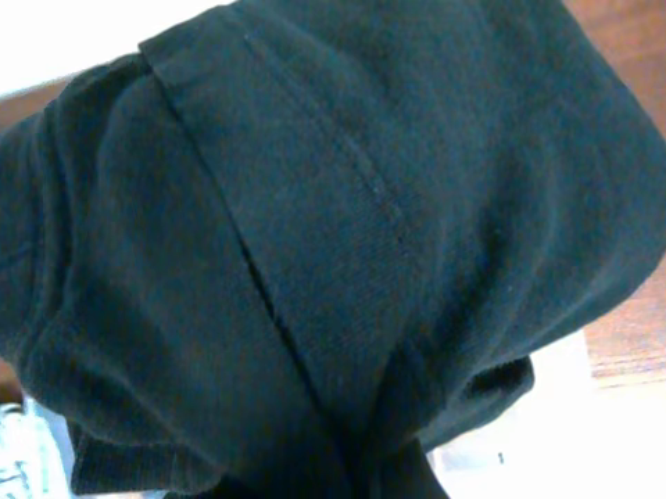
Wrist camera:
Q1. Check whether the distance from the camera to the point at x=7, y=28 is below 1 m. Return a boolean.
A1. true

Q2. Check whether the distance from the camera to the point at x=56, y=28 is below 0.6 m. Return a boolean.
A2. true

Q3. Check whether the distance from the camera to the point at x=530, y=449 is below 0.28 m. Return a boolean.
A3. false

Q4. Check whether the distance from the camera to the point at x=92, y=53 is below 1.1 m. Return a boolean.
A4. true

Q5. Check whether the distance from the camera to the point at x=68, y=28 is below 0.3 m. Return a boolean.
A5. false

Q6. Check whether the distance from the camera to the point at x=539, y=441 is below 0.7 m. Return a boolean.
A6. true

